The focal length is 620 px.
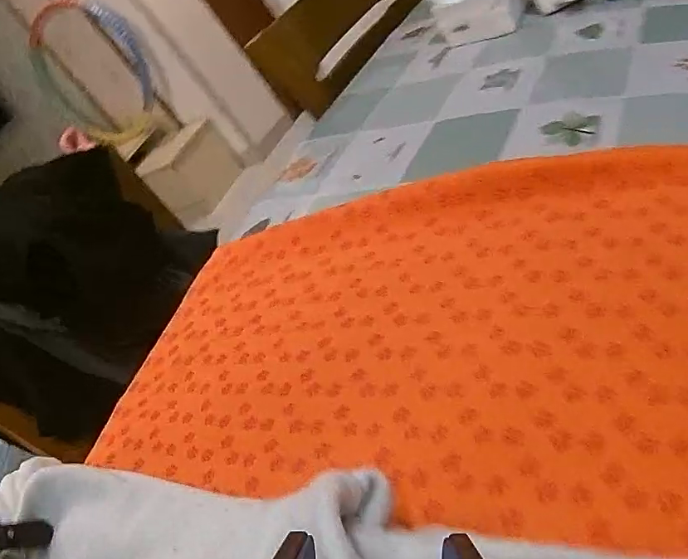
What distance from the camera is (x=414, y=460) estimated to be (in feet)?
1.102

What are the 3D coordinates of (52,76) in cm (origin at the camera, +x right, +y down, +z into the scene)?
(-163.3, -121.4, 311.2)

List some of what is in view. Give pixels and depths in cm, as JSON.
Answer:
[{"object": "garment", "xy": [362, 499], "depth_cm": 28.0}]

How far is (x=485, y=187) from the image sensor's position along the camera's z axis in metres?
0.458

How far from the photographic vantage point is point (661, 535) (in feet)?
0.763

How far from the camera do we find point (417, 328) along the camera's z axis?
412 mm

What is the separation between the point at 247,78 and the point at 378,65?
7.743ft

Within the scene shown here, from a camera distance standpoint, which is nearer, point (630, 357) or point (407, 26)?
point (630, 357)

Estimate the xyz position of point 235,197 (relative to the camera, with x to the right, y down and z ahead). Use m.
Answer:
(-0.514, -0.398, 2.906)

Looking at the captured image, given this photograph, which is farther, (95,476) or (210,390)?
(210,390)

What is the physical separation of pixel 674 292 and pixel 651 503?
0.434ft

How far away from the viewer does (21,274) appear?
2.278ft

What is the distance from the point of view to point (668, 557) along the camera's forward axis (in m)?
0.224

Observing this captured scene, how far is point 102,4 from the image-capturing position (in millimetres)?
2573

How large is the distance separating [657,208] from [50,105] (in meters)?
3.688

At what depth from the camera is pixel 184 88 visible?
285.1cm

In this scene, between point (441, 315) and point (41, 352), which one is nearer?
point (441, 315)

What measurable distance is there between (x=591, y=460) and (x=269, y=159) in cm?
286.3
